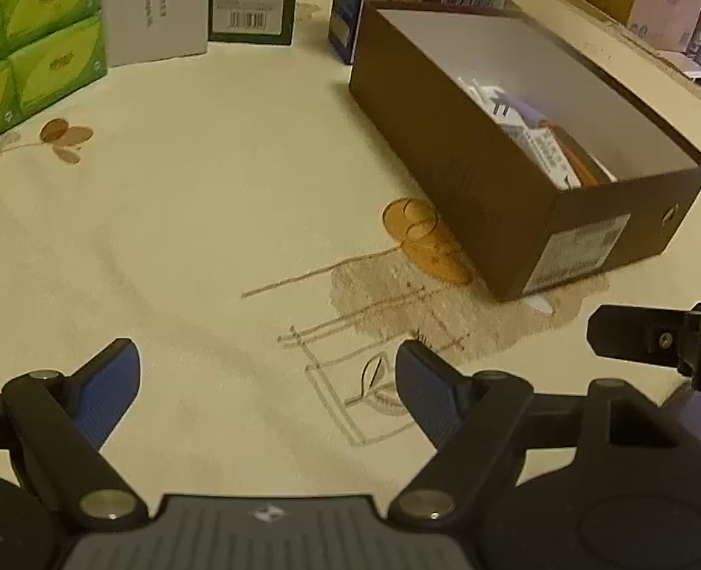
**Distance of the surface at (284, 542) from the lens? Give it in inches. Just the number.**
2.3

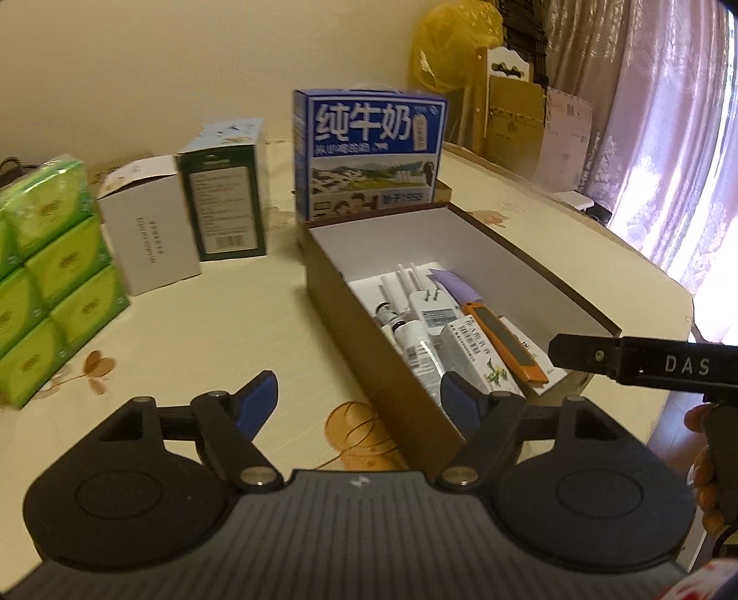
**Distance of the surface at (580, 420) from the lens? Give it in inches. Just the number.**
3.0

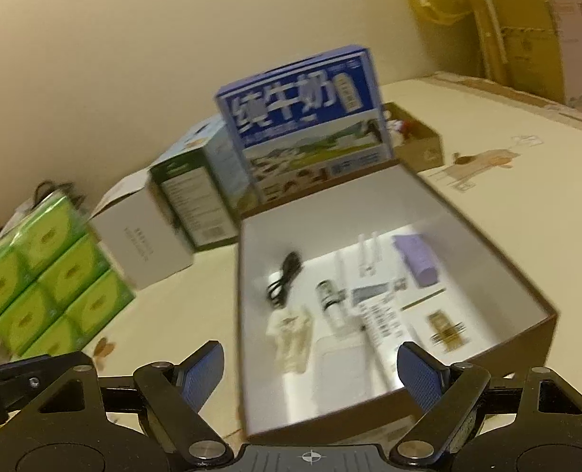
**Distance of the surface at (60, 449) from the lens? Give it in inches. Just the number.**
1.8

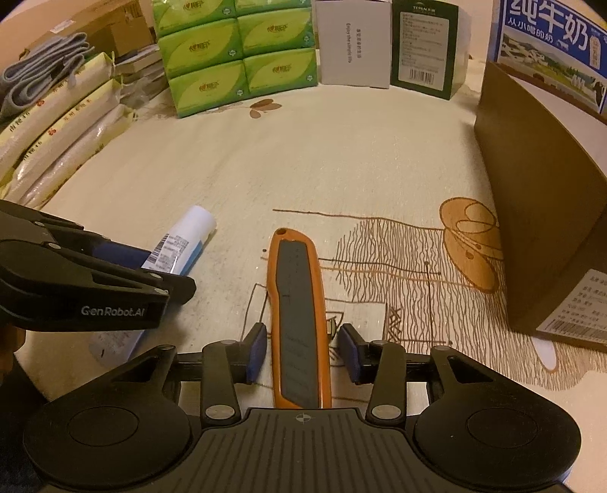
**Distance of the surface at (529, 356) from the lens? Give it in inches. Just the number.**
5.3

